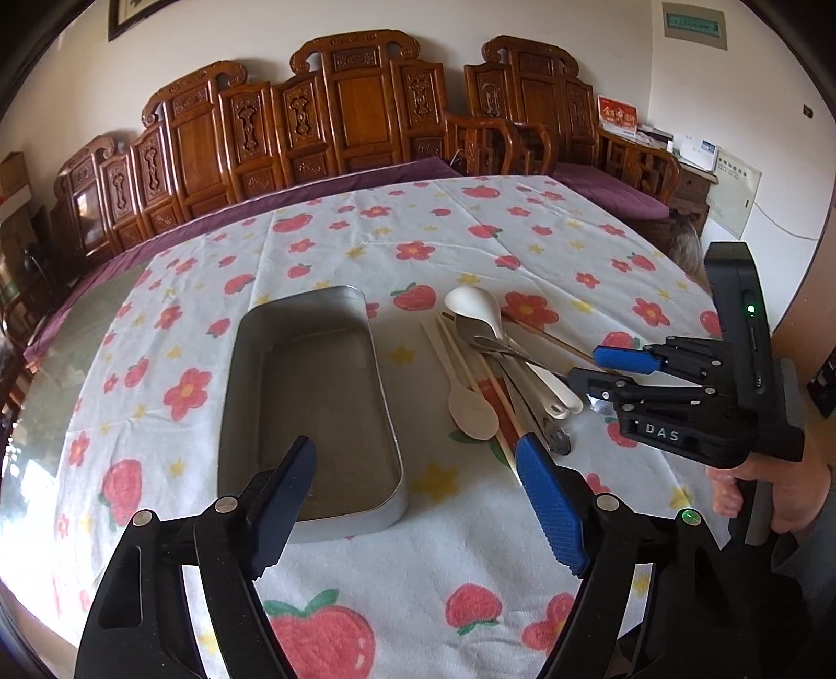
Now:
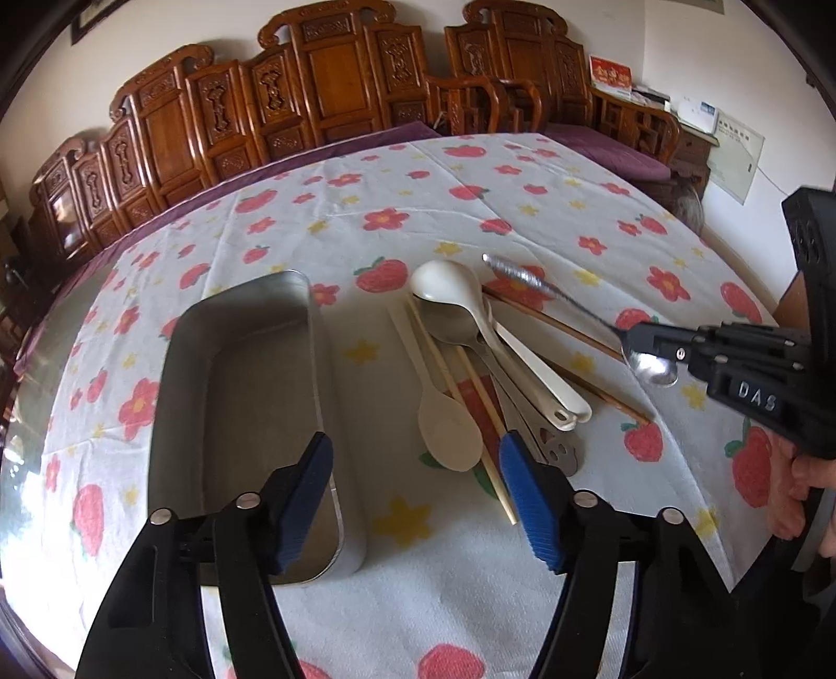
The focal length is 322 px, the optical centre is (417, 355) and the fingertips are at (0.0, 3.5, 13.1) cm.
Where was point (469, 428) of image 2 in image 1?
[488, 413]
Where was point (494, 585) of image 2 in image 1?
[507, 533]
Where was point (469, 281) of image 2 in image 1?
[491, 303]
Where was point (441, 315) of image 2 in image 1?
[471, 328]
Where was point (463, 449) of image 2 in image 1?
[482, 426]
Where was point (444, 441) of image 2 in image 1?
[469, 421]
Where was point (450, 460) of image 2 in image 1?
[473, 433]
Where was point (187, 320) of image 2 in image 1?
[251, 320]
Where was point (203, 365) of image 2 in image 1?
[259, 359]
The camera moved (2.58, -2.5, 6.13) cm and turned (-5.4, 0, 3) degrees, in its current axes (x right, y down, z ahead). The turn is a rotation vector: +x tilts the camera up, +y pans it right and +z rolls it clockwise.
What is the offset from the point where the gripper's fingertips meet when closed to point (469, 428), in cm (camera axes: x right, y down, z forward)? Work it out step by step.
In image 1: (488, 413)
Lens distortion: small
Without the rotation = (488, 413) rotated by (5.4, 0, -3) degrees = (489, 378)
Disparity in y = 378 − 428 = -50 px
Pixels from centre = 378 − 355 = 23 px
Depth = (focal length × move down − pixels from centre × move ahead) ÷ disparity = (322 × (-2.5) − 23 × 6.13) ÷ (-50) = (-805 − 140.99) ÷ (-50) = -945.99 ÷ (-50) = 18.9 cm
Right of the camera = (x − centre x) × depth ÷ focal length = (469 − 417) × 18.9 ÷ 322 = 3.1 cm
Down from the camera = (y − centre y) × depth ÷ focal length = (428 − 355) × 18.9 ÷ 322 = 4.3 cm
Offset = (right, down, depth) − fingertips = (3.1, 4.3, 18.9) − (0.0, 3.5, 13.1) = (3.1, 0.8, 5.8) cm
Between the fingers? no
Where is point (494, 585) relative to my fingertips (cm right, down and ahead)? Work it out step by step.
In image 1: (507, 533)
Lens distortion: too large to triangulate
Depth ≈ 13.9 cm
Right of the camera ≈ 4.2 cm
Down from the camera ≈ 12.5 cm
Offset = (right, down, depth) − fingertips = (4.2, 12.5, 13.9) − (0.0, 3.5, 13.1) = (4.2, 9.0, 0.8) cm
Between the fingers? no
